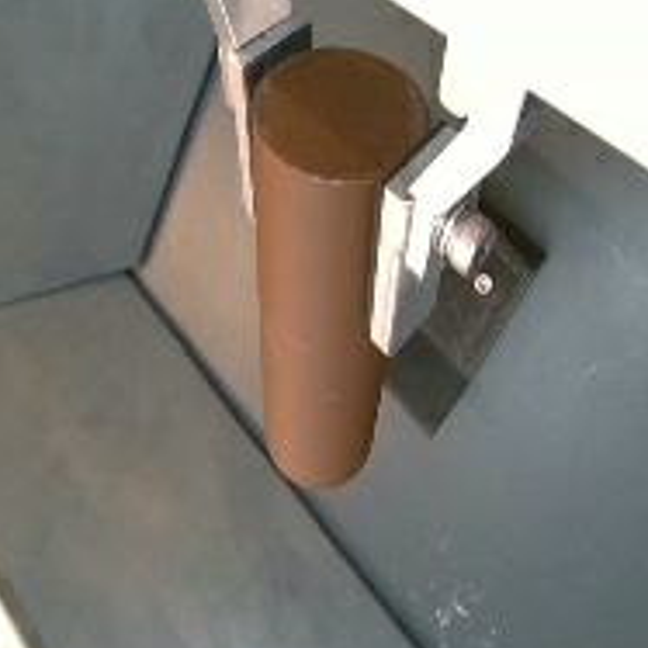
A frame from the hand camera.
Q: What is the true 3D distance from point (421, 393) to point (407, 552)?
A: 10.7 centimeters
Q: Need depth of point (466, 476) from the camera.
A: 37.7 centimeters
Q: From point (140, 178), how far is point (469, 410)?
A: 30.4 centimeters
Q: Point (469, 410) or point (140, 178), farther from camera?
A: Point (140, 178)
